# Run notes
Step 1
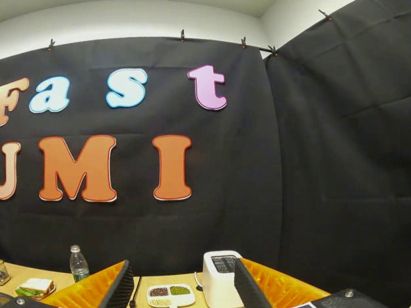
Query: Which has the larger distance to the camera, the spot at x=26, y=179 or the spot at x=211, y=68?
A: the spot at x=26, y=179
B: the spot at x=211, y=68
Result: B: the spot at x=211, y=68
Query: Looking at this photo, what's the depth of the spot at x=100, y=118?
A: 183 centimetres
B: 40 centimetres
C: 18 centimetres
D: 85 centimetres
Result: D: 85 centimetres
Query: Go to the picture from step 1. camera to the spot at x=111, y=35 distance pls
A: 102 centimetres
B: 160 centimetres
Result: A: 102 centimetres
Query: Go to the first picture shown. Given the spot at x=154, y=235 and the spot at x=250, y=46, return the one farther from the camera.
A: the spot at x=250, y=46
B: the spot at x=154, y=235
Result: A: the spot at x=250, y=46
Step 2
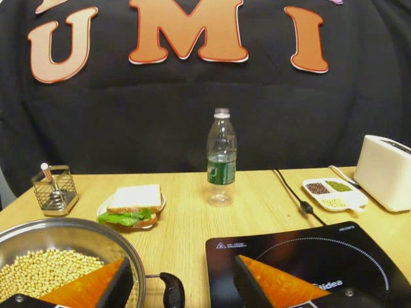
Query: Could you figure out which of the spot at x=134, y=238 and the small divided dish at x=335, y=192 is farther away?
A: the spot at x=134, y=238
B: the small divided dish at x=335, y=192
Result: B: the small divided dish at x=335, y=192
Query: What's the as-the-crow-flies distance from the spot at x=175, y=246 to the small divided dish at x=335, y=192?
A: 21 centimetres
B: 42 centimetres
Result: B: 42 centimetres
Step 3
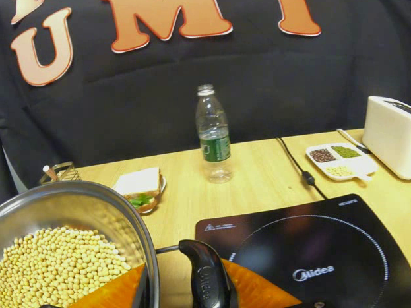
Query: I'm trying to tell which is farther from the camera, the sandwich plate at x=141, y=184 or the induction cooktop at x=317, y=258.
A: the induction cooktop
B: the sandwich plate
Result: B: the sandwich plate
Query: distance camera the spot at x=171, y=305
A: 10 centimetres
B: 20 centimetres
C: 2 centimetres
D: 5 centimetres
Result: B: 20 centimetres
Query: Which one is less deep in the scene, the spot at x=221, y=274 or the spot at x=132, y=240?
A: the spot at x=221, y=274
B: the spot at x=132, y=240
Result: A: the spot at x=221, y=274
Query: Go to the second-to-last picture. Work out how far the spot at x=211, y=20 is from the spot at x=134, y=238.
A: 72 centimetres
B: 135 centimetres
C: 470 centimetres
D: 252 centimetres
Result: A: 72 centimetres
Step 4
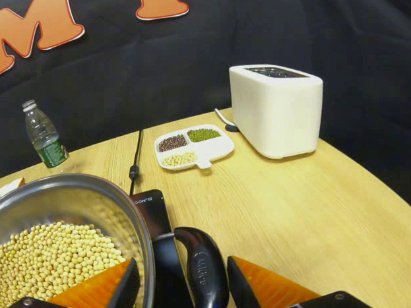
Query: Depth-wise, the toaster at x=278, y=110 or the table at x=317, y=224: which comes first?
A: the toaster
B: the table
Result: B: the table
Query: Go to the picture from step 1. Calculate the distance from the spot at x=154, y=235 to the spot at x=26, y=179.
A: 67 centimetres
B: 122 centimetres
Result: A: 67 centimetres
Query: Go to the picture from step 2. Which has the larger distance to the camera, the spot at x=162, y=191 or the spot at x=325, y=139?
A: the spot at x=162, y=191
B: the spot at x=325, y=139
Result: B: the spot at x=325, y=139
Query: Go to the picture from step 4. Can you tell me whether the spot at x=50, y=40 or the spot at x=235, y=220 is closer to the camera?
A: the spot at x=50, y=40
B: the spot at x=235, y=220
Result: B: the spot at x=235, y=220
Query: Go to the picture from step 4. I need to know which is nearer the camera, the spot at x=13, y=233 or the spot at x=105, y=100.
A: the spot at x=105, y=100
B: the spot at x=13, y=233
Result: B: the spot at x=13, y=233
